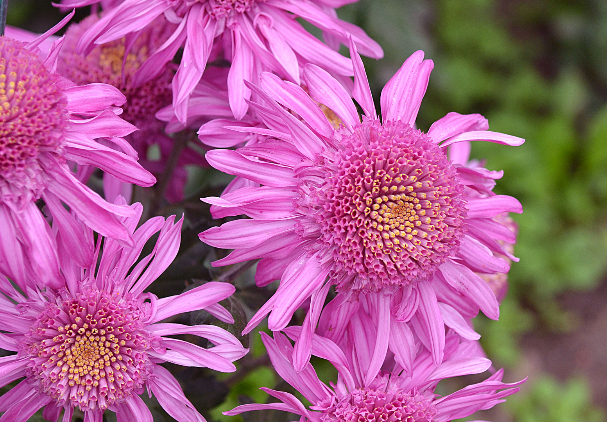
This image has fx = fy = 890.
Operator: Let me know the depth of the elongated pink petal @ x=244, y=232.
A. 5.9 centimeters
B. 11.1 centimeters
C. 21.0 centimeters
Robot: C
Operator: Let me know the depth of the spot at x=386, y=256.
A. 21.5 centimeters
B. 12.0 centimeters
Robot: A
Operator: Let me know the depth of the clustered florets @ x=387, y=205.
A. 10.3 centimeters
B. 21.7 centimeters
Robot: B
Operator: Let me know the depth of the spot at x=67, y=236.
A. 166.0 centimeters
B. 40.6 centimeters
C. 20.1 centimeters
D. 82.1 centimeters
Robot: C
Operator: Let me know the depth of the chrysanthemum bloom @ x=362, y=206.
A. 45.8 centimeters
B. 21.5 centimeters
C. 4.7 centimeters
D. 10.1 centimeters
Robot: B
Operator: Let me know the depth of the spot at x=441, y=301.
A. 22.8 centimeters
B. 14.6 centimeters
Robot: A
